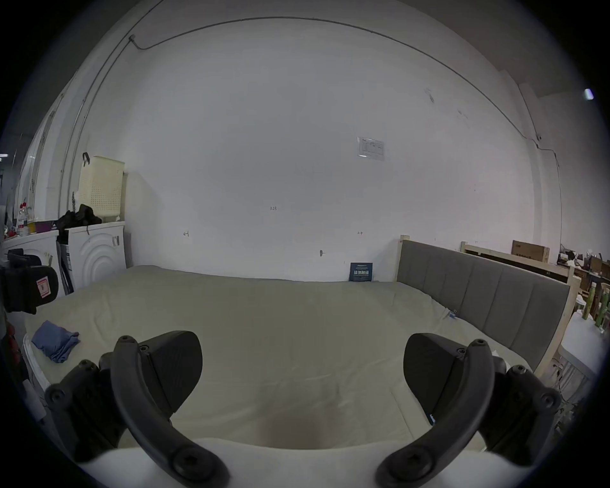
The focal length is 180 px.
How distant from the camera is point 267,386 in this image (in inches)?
13.83

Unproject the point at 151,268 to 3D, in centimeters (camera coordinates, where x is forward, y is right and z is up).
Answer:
(105.0, -117.0, -18.4)

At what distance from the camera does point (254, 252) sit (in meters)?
1.203

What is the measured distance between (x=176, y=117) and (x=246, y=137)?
2.310 ft

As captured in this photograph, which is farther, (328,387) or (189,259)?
(189,259)

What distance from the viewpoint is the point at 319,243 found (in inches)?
48.78

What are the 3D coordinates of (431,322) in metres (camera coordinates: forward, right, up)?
(0.596, 0.534, -0.329)

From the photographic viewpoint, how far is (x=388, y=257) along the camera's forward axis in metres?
1.302

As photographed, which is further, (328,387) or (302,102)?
(302,102)

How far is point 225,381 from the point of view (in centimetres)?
34.4

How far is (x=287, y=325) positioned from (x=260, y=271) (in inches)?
25.16

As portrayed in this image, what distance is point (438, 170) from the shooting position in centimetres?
125.1

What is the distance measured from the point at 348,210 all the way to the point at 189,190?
1145 millimetres

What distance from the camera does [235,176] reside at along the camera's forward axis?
3.678 feet

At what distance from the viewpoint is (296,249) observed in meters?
1.229

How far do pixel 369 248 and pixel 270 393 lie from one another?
114.3 cm

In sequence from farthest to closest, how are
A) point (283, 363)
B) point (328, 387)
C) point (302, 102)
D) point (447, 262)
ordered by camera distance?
1. point (302, 102)
2. point (447, 262)
3. point (283, 363)
4. point (328, 387)

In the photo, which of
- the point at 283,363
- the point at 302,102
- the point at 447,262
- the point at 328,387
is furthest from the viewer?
the point at 302,102

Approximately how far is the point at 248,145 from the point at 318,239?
2.690ft

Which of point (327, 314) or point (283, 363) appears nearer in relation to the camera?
point (283, 363)

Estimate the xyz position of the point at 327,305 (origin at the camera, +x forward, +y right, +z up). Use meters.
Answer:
(0.835, 0.107, -0.296)

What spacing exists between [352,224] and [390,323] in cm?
75.5

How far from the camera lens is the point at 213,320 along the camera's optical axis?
60.9 centimetres
